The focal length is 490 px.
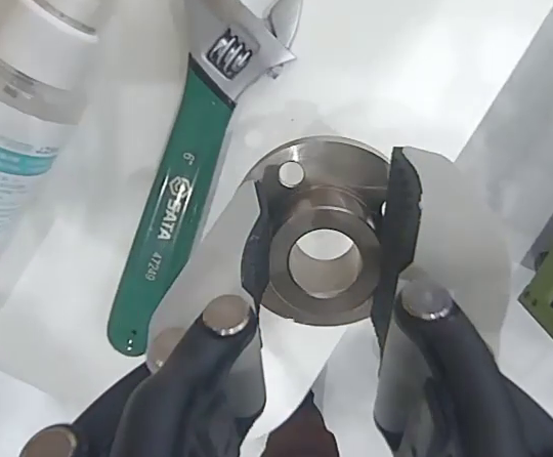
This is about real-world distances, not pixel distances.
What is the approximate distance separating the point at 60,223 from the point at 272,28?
0.351 ft

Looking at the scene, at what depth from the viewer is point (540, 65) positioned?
27.63 inches

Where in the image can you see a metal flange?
[310, 188]

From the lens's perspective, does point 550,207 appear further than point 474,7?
Yes

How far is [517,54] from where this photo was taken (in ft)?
0.516

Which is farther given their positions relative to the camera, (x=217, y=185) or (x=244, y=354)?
(x=217, y=185)

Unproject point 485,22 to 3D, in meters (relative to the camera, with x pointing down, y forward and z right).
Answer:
(-0.070, 0.155, 0.070)

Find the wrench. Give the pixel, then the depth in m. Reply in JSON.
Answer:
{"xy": [205, 120], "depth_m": 0.169}

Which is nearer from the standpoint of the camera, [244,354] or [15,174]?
[244,354]

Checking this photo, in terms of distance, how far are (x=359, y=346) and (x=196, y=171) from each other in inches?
30.59

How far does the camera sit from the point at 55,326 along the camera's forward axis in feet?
0.680

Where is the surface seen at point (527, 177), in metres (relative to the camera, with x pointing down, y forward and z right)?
(-0.081, 0.761, 0.407)

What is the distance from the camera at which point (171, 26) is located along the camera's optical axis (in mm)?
167

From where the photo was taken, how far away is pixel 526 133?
0.738 meters

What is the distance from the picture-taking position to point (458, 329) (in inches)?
3.22

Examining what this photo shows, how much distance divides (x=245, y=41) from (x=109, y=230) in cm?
8.7

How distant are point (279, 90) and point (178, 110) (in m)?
0.036

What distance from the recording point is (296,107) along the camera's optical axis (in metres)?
0.171

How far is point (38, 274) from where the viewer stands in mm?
201
